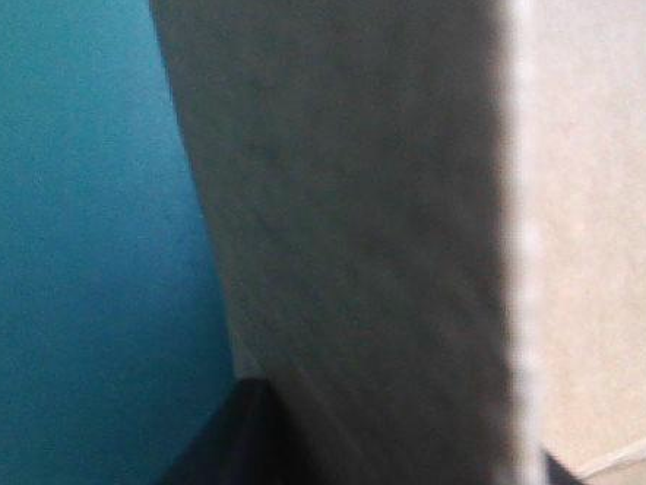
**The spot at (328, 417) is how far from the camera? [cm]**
~9.1 centimetres

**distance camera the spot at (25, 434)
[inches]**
~9.9 inches

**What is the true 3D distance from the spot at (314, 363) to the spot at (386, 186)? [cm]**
~3.5 centimetres

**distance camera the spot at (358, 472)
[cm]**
~8.7 centimetres

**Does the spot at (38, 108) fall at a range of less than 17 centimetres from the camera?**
nope

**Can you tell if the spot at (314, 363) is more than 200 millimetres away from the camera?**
nope

